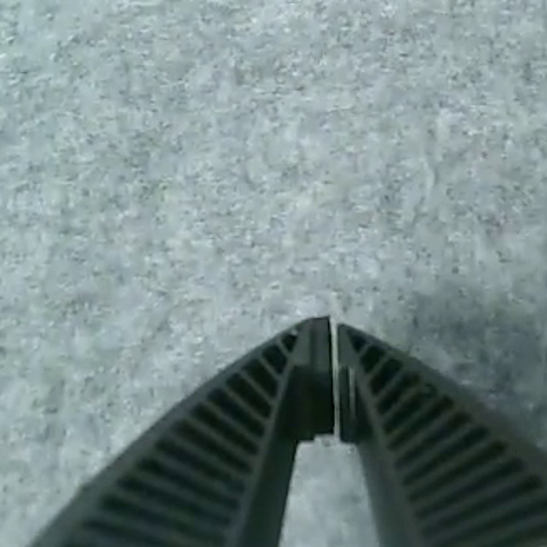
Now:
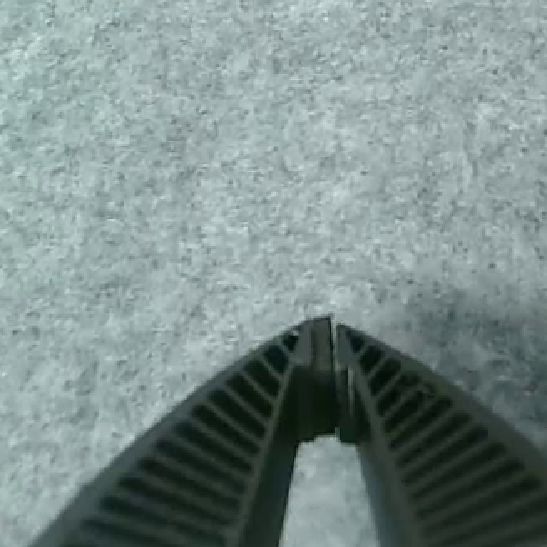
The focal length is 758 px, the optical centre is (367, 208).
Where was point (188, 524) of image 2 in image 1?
on the gripper
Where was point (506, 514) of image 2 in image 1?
on the gripper
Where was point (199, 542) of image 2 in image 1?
on the gripper
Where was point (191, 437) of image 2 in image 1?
on the gripper
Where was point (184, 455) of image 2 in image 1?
on the gripper
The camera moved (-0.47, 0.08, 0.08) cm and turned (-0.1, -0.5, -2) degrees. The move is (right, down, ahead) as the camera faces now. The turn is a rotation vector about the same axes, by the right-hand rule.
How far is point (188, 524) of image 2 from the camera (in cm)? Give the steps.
Match in image 1: it moves with the camera, so can't triangulate
Depth by eye ≈ 8.5 cm
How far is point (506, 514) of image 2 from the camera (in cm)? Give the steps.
Match in image 1: it moves with the camera, so can't triangulate
Depth by eye ≈ 8.3 cm
